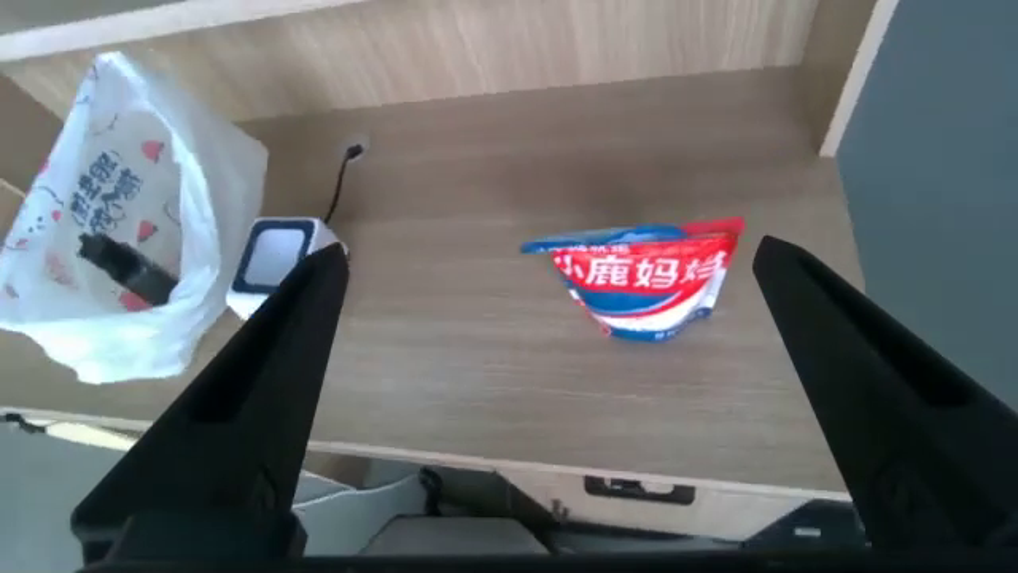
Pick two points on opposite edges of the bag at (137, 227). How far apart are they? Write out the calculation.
Actual size ≈ 32.3 cm
Opposite edges: (70, 364), (198, 103)
Apparent size = sqrt((198 - 70)^2 + (364 - 103)^2) = 291 px
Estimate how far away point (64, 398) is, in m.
0.610
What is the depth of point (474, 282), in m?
0.566
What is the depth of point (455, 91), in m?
0.722
